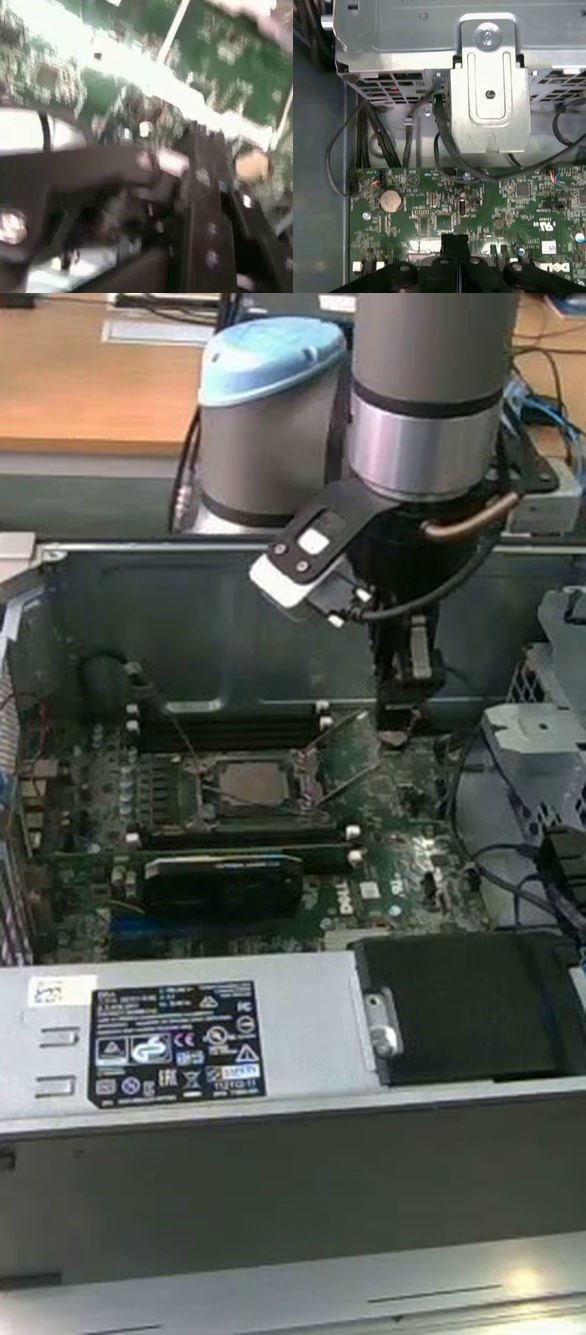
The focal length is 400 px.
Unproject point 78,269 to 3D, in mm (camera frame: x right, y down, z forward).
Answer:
(-29, 53, 170)

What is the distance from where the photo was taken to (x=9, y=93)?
8.70 inches

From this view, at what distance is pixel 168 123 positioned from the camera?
223 mm

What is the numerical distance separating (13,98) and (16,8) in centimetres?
4.6

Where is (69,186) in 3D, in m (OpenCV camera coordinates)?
(-0.017, 0.009, 0.090)

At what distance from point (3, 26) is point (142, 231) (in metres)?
0.140

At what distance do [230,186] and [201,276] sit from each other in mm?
59

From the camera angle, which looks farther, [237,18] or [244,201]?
[237,18]

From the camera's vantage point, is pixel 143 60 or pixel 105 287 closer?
pixel 105 287

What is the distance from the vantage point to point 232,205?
11.9 centimetres

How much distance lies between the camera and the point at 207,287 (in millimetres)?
72

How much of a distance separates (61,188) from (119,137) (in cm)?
14.3

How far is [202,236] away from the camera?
0.283 ft

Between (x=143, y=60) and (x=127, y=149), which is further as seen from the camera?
(x=143, y=60)

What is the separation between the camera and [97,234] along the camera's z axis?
10.7 centimetres

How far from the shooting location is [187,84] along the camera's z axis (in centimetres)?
21.0

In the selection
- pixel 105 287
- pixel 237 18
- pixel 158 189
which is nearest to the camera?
pixel 105 287

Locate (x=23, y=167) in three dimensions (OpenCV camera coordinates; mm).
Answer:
(-26, 5, 87)

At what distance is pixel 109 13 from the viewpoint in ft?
0.643

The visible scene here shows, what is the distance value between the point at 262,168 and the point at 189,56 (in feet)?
0.254

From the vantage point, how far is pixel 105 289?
0.227 ft

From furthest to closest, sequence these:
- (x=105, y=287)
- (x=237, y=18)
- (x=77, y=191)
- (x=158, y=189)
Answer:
(x=237, y=18) → (x=158, y=189) → (x=77, y=191) → (x=105, y=287)

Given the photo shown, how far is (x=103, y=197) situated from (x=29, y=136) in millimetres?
157
